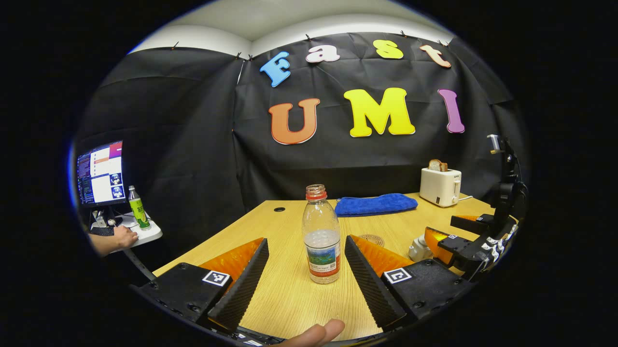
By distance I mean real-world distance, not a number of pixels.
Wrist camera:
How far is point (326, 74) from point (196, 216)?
~111.9 cm
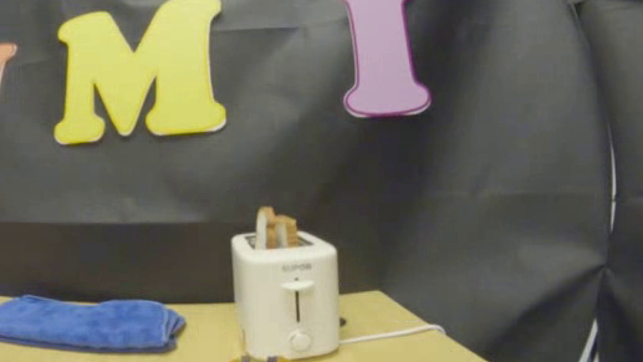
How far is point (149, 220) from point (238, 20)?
~48.3 cm
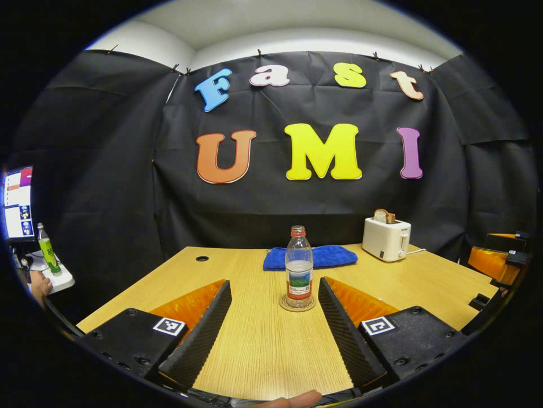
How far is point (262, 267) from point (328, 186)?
~45.8 cm
